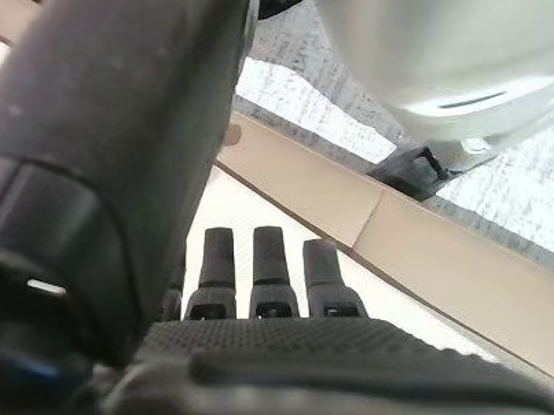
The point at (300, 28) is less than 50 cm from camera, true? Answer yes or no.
no
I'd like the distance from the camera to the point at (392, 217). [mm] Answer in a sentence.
The point at (392, 217) is at a depth of 436 mm.
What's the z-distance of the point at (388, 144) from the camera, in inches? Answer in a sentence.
From where the picture was taken, the point at (388, 144) is about 24.1 in away.
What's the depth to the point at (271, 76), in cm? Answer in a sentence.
In camera coordinates, the point at (271, 76) has a depth of 63.2 cm.
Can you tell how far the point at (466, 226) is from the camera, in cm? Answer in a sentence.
The depth of the point at (466, 226) is 59.6 cm.
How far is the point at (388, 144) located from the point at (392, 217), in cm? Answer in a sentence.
The Euclidean distance from the point at (388, 144) to the point at (392, 217) measures 20.6 cm.
